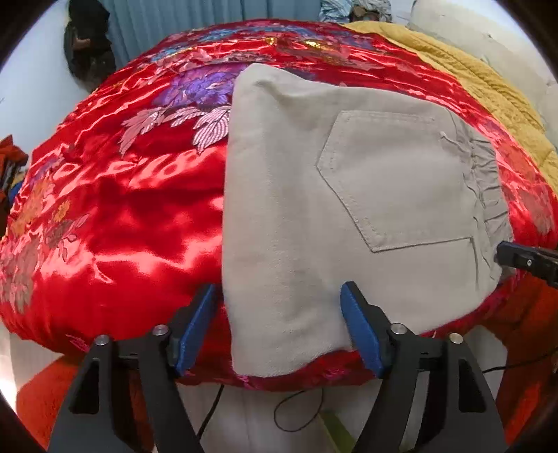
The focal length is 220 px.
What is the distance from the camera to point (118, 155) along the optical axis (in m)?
0.183

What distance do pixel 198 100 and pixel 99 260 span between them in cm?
22.6

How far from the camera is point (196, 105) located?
0.224 metres

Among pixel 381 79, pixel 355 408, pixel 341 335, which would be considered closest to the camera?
pixel 341 335

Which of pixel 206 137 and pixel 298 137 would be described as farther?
pixel 206 137

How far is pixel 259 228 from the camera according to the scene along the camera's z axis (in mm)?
112

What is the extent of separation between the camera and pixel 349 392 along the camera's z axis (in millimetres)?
433

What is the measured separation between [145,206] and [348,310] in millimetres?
153

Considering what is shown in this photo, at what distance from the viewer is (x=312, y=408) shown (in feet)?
1.364

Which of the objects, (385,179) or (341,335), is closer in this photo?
(341,335)

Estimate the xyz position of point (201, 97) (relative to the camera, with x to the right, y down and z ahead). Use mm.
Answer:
(-102, -182, 239)

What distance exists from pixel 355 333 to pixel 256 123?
141 millimetres

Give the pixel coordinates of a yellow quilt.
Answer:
(488, 83)

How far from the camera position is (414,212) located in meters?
0.130

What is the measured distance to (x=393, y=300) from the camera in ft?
0.360

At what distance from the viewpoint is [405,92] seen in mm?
278

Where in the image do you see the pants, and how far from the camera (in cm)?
(348, 209), 13.2 cm

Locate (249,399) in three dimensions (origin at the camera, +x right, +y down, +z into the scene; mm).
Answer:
(-72, 443, 435)

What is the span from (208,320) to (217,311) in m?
0.013
